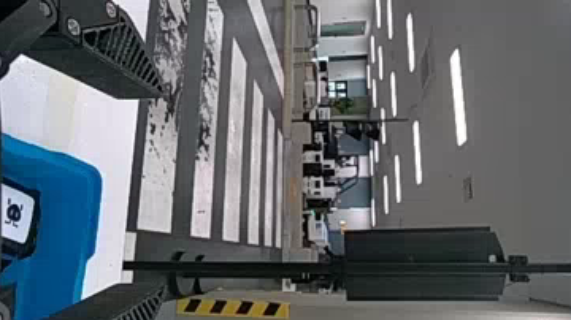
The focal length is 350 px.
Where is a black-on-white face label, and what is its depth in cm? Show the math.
Position in the image: (16, 201)
Opposite edges: (18, 190), (18, 241)
Size in the image = 241 − 190 = 51 px
Real size ≈ 5.9 cm
Depth = focal length × real size ÷ size in the image = 350 × 5.9 ÷ 51 = 40.5 cm
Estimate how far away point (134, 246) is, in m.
1.932
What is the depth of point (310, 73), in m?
7.478
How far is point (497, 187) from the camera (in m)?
3.322
